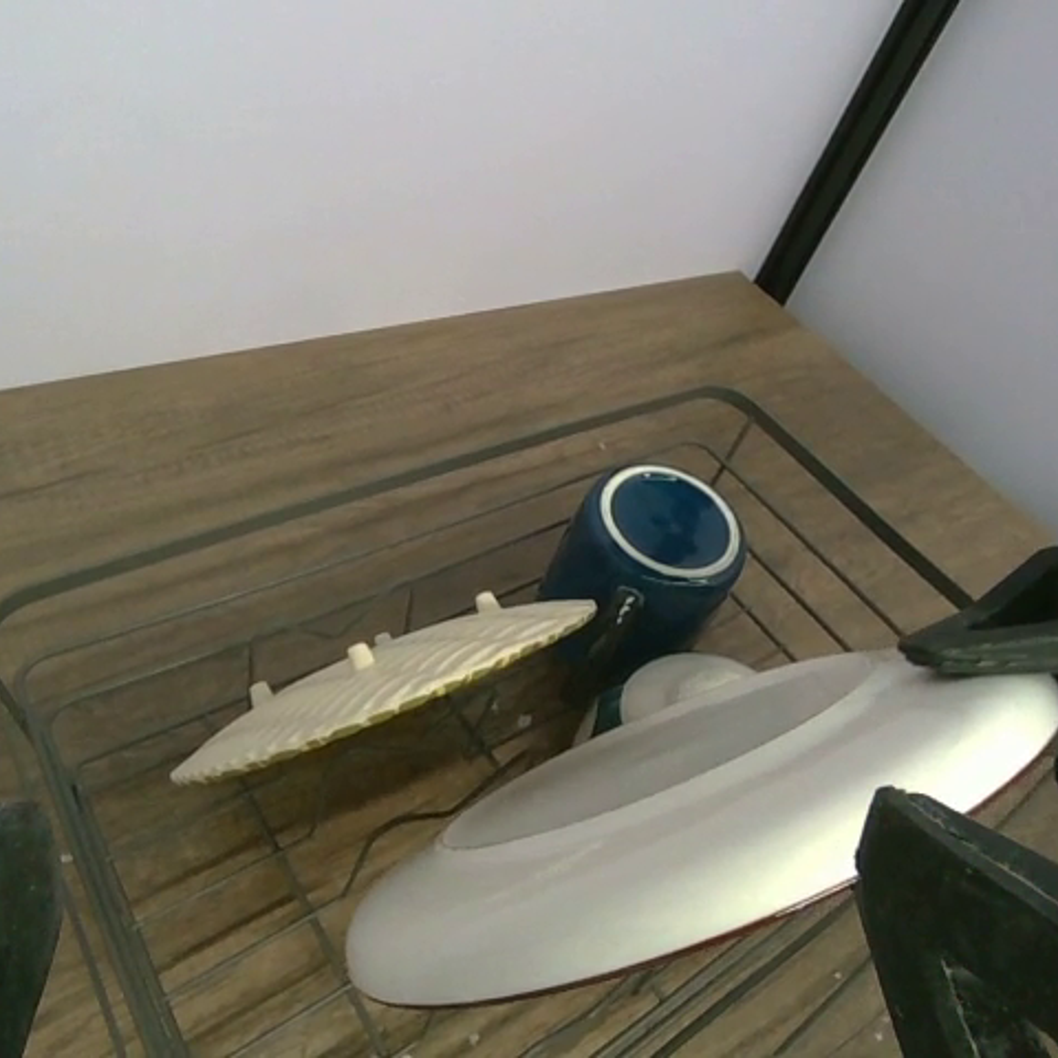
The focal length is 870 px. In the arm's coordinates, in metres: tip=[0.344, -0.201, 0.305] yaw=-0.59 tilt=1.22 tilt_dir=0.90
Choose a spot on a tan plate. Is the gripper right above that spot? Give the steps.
Tan plate: pixel (386, 677)
Going straight down, the gripper lands: below the picture
Error right in the picture: about 0.009 m
Error up in the picture: about 0.126 m
Picture right, in the arm's axes = (cos(yaw), sin(yaw)) = (cos(-0.59), sin(-0.59)) = (0.831, -0.556)
Picture up, in the arm's axes = (-sin(yaw), cos(yaw)) = (0.556, 0.831)
Move = error right * picture right + error up * picture up = 0.009 * (0.831, -0.556) + 0.126 * (0.556, 0.831) = (0.078, 0.100) m
Goal = tip + move = (0.344, -0.201) + (0.078, 0.100) = (0.422, -0.101) m
Length of the move = sqrt(0.078^2 + 0.100^2) = 0.127 m
Lined up (within 0.02 m)? 0.127 >= 0.02, so no
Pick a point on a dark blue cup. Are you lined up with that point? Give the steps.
Dark blue cup: pixel (651, 549)
Going straight down, the gripper lands: below the picture
Error right in the picture: about 0.134 m
Error up in the picture: about 0.237 m
Picture right, in the arm's axes = (cos(yaw), sin(yaw)) = (cos(-0.59), sin(-0.59)) = (0.831, -0.556)
Picture up, in the arm's axes = (-sin(yaw), cos(yaw)) = (0.556, 0.831)
Move = error right * picture right + error up * picture up = 0.134 * (0.831, -0.556) + 0.237 * (0.556, 0.831) = (0.243, 0.122) m
Goal = tip + move = (0.344, -0.201) + (0.243, 0.122) = (0.587, -0.079) m
Length of the move = sqrt(0.243^2 + 0.122^2) = 0.272 m
Lined up (within 0.02 m)? 0.272 >= 0.02, so no
